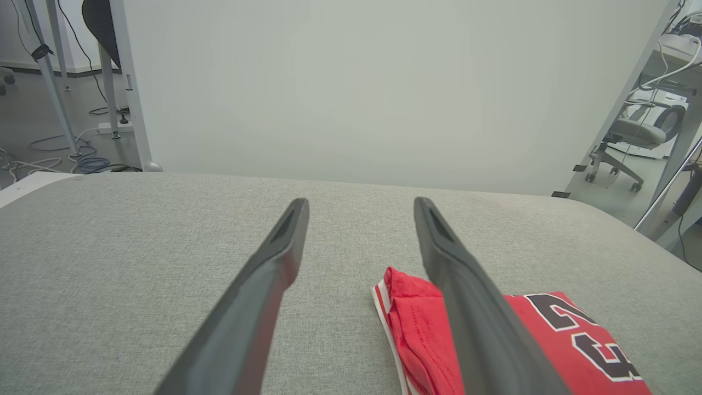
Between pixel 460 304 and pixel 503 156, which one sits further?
pixel 503 156

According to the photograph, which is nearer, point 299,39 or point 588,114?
point 299,39

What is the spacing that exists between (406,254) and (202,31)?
0.606m

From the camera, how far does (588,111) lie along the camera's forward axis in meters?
0.691

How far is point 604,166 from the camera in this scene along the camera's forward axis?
2.339m

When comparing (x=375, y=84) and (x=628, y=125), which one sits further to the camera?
(x=628, y=125)

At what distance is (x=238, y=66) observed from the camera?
59.2 cm

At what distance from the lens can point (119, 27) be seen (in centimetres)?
53.4

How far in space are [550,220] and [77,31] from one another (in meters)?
3.267

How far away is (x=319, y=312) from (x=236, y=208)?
194 mm

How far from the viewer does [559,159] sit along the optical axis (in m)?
0.761

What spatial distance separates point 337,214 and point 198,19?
51.5 centimetres

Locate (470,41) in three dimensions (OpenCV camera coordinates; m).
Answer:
(0.270, -0.331, 0.593)

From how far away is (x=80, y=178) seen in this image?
407mm

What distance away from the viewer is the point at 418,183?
30.44 inches

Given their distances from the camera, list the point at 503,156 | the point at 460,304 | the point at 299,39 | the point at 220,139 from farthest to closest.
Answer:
1. the point at 503,156
2. the point at 220,139
3. the point at 299,39
4. the point at 460,304

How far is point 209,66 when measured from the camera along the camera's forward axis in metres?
0.589

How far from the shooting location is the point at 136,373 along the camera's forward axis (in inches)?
7.12

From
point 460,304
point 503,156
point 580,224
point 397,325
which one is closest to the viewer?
point 460,304

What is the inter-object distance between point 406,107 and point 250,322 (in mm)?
664

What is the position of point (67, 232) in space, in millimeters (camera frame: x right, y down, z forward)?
(-317, 50, 284)

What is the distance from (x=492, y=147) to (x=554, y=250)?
0.409 metres

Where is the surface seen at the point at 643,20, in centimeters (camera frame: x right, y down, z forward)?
(69.3, -40.0, 58.2)
